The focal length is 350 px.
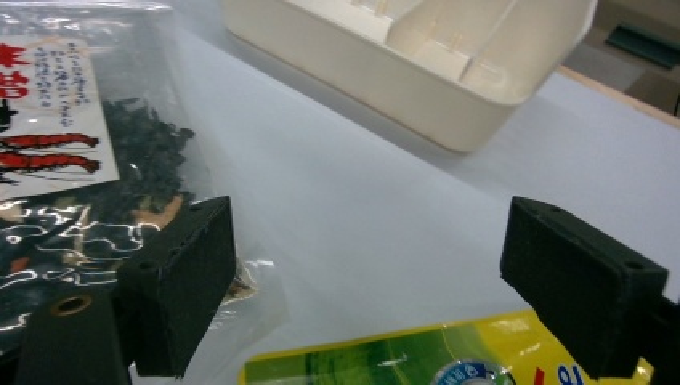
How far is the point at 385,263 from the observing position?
0.561 ft

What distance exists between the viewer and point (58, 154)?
0.171 meters

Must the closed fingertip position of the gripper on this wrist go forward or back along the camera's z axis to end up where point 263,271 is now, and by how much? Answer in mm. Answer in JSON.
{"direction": "forward", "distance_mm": 44}

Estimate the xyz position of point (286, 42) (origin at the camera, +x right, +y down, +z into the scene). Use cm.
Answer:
(-3.5, -10.0, 23.0)

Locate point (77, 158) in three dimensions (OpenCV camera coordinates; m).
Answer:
(-0.130, -0.018, 0.172)

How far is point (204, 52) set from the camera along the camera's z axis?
0.796 ft

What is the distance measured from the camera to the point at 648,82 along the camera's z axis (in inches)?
57.50

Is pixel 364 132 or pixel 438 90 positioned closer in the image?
pixel 438 90

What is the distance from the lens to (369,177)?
20.3cm

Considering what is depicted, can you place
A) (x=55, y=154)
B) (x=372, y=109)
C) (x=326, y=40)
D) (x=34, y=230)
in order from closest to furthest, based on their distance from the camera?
(x=34, y=230), (x=55, y=154), (x=326, y=40), (x=372, y=109)

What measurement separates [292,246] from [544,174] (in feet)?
0.592

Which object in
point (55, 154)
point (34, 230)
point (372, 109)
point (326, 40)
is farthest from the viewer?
point (372, 109)

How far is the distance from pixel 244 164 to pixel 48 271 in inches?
3.76

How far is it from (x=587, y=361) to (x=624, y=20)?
1399mm

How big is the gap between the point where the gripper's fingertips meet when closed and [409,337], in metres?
0.055

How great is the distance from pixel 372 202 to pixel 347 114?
0.234 ft

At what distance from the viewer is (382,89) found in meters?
0.214

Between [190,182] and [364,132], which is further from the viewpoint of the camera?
[364,132]

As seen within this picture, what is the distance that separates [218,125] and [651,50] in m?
1.404

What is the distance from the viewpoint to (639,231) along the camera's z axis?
0.221 m

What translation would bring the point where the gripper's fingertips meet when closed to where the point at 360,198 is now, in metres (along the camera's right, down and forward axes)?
(0.003, -0.006, 0.080)

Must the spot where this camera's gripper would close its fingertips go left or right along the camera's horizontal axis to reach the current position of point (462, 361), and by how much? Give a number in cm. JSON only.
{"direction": "right", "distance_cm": 3.8}

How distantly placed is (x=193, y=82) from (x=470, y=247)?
19.5 cm

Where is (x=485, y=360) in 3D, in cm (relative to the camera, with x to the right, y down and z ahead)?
(5.7, 6.5, 13.4)

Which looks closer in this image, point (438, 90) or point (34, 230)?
point (34, 230)

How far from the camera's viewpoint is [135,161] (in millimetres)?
178

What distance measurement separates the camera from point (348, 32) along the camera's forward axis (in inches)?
7.79
